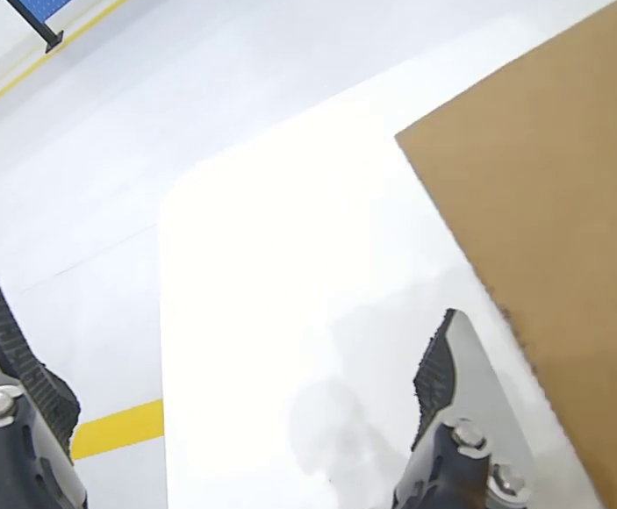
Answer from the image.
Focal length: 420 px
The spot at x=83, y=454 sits 1.04 meters from the camera.
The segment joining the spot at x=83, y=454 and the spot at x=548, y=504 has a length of 1.20 meters.
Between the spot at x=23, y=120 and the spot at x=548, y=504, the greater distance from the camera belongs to the spot at x=23, y=120.
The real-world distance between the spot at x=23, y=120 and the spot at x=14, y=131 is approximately 0.08 meters.
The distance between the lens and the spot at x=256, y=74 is 1.55 meters.
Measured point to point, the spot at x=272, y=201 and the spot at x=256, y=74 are 1.36 meters apart.
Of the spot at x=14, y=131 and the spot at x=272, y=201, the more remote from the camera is the spot at x=14, y=131.
